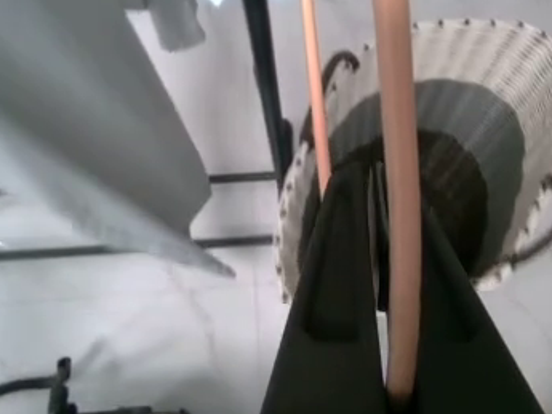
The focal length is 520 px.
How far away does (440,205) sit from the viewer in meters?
1.06

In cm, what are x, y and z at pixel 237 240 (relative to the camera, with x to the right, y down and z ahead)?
(-7.6, 7.0, 110.3)

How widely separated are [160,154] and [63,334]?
599 millimetres

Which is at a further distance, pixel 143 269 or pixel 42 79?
pixel 143 269

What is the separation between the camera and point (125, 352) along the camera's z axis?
3.452 ft

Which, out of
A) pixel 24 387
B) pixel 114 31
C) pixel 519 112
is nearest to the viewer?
pixel 114 31

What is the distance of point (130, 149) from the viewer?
55.9cm

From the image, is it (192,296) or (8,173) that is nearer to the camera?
(8,173)

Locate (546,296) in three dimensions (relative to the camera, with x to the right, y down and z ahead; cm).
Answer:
(57.1, 18.9, 103.7)

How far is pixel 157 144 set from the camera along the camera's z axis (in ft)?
2.07

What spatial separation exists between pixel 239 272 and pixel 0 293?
0.48m

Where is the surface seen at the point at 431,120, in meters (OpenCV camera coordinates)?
(0.301, -0.167, 0.966)

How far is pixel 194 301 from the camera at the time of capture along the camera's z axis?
1076 millimetres

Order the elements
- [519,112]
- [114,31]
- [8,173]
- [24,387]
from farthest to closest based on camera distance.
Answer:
[24,387] > [519,112] > [114,31] > [8,173]

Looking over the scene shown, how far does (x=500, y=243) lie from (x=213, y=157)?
2.117 feet

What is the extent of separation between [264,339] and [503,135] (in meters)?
0.60

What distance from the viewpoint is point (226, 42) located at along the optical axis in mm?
1264

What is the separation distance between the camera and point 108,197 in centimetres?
48.2

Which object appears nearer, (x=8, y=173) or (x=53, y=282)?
(x=8, y=173)

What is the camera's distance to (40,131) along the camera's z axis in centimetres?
40.5

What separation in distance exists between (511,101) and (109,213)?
672 mm

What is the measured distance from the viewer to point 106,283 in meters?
1.10

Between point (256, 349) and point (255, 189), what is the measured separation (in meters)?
0.34
